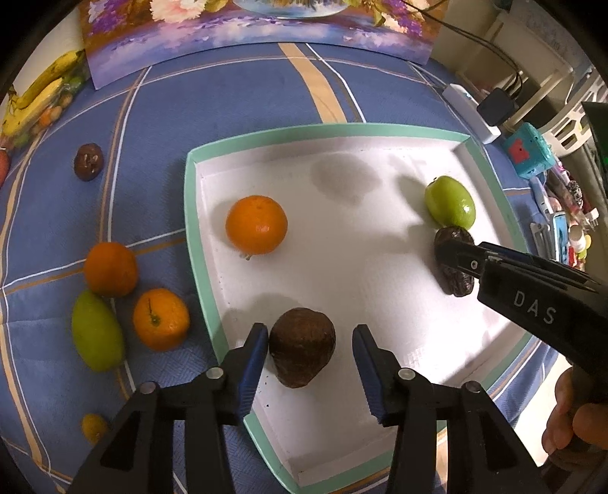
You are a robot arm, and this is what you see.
Question: Give an estimate of the distance between the orange at <257, 224> and the brown round fruit at <302, 348>.
Answer: about 66 mm

Question: What's nearer the camera in this picture, the green fruit at <450, 201> or the orange?
Answer: the orange

Question: How wide is the orange, for grasping purposes?
Answer: about 34 mm

Question: Of the dark wrinkled fruit at <461, 284> and the brown round fruit at <302, 348>, which one is farther from the camera?
Answer: the dark wrinkled fruit

